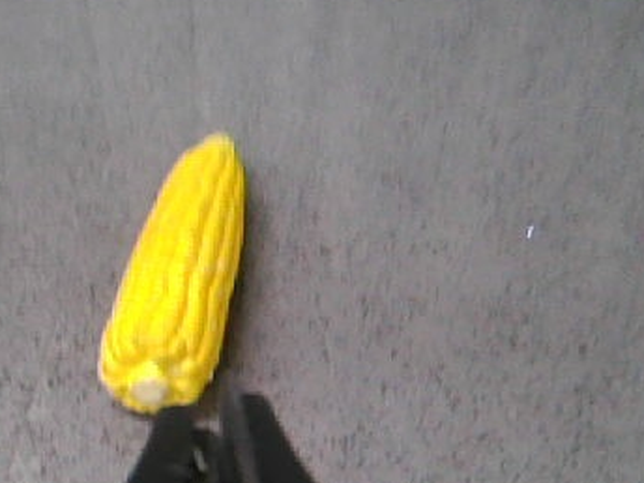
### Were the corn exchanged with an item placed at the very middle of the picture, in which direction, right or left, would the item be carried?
left

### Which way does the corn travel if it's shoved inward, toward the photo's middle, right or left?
right

